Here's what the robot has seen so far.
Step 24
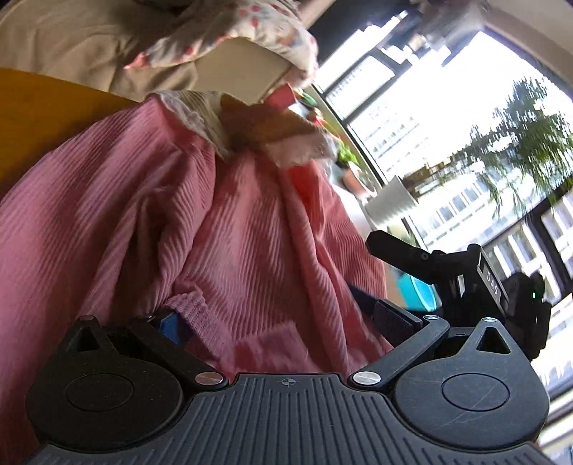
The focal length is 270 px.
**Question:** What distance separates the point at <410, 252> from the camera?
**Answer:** About 16 cm

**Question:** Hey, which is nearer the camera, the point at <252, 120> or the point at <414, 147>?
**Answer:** The point at <252, 120>

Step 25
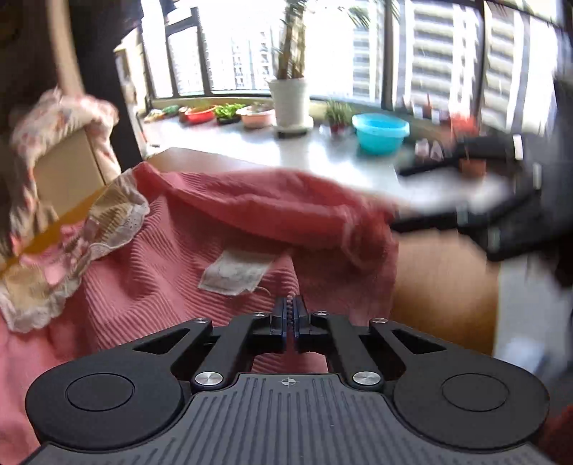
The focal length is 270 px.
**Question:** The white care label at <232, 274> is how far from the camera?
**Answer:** About 19 cm

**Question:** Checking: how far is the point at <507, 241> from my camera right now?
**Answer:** About 10 cm

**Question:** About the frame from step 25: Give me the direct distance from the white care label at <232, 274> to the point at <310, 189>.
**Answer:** About 10 cm

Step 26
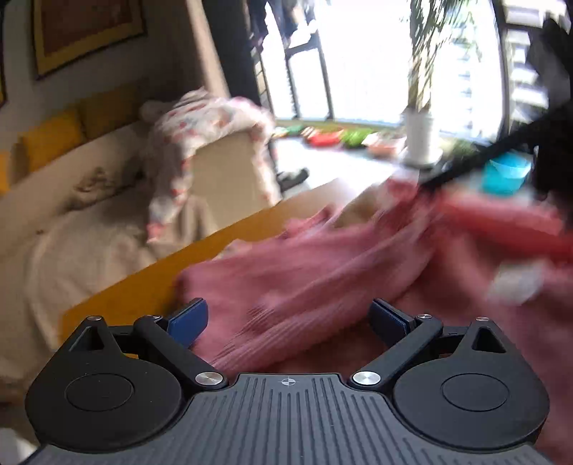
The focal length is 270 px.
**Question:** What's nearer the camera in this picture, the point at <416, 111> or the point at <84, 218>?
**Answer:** The point at <84, 218>

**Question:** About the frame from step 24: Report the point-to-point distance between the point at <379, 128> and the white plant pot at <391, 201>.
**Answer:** About 113 cm

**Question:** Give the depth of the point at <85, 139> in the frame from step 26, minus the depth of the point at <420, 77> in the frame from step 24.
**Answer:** -110 cm

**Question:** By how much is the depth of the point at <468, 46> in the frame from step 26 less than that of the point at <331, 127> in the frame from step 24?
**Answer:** 150 cm

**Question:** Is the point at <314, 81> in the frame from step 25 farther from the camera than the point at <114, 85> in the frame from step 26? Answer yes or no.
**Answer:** Yes

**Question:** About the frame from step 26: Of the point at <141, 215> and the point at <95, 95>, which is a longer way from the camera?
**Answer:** The point at <95, 95>

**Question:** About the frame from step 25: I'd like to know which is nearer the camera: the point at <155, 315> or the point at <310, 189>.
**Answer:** The point at <155, 315>

